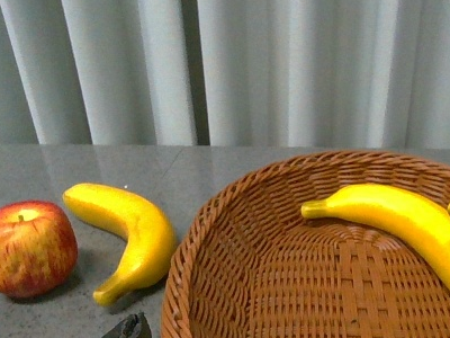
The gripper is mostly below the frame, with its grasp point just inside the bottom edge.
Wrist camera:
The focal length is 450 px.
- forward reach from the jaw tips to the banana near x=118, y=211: 27.2cm
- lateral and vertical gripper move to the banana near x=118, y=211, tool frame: left: 15.3cm, down: 12.1cm
